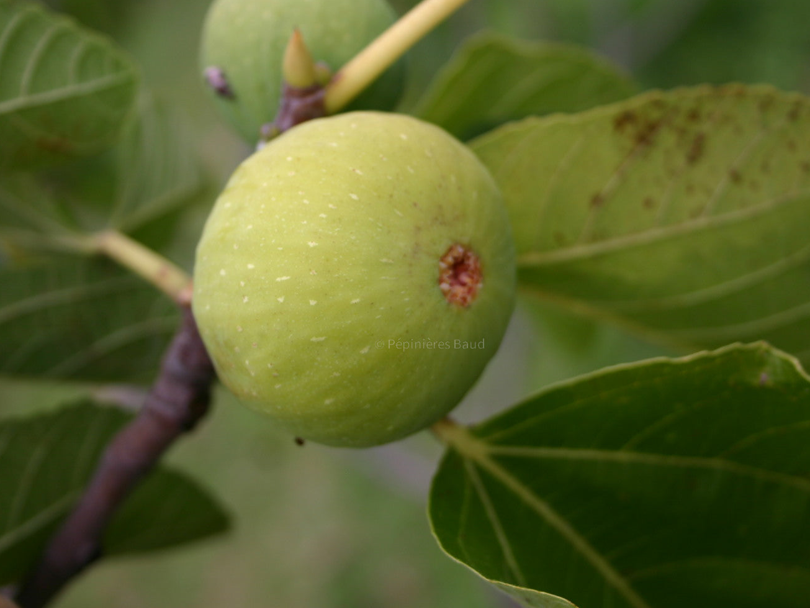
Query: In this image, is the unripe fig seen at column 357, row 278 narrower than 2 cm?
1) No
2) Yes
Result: 1
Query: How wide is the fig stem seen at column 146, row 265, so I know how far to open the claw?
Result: 0.5 cm.
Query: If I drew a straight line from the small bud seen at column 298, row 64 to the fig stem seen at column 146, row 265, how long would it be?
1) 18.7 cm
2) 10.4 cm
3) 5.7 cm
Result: 3
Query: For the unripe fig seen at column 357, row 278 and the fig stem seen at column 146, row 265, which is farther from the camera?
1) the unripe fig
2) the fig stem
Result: 2
